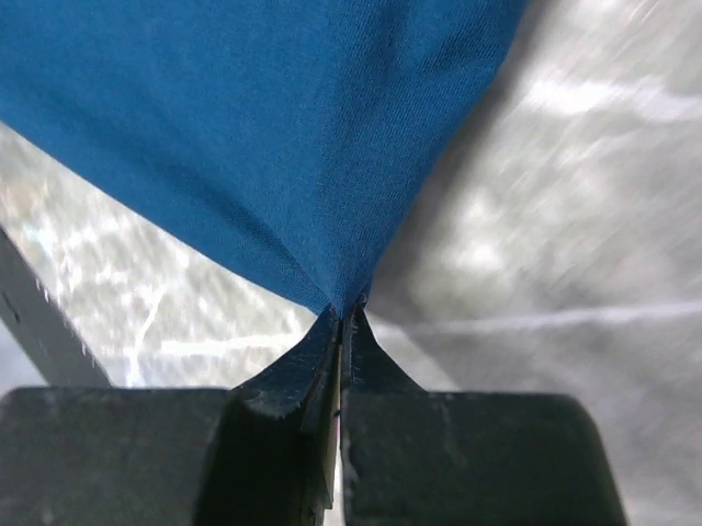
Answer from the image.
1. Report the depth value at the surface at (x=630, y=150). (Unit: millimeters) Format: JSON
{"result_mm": 104}
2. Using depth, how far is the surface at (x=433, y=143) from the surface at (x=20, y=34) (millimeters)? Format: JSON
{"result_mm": 212}
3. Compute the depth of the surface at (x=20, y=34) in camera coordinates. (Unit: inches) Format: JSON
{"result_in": 8.0}
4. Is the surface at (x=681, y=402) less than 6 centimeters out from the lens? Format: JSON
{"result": false}
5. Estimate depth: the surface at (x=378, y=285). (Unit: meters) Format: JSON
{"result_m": 0.160}
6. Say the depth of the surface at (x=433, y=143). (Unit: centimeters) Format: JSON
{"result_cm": 12.1}
